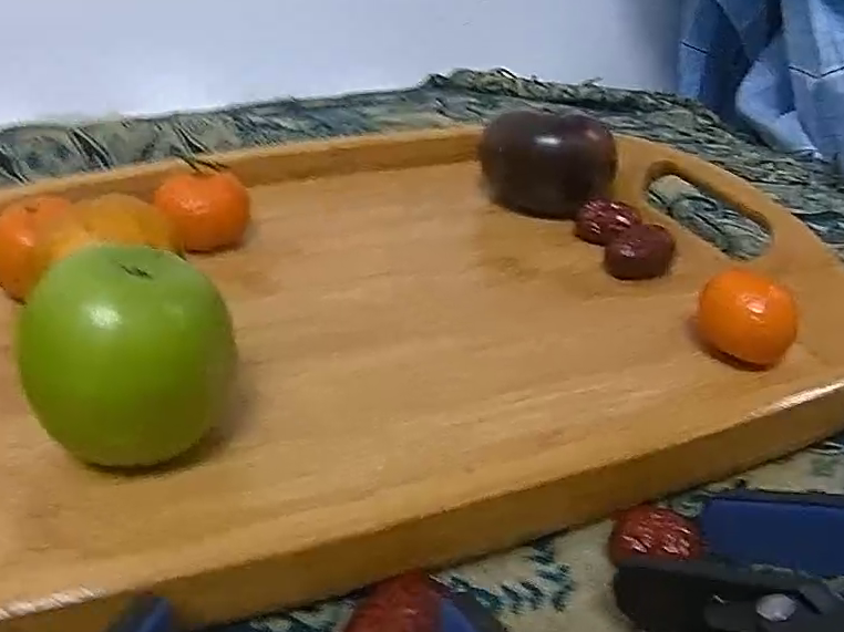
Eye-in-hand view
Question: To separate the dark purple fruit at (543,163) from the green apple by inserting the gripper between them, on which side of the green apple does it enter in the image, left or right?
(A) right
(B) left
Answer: A

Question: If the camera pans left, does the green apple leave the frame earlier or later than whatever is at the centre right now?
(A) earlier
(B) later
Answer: B

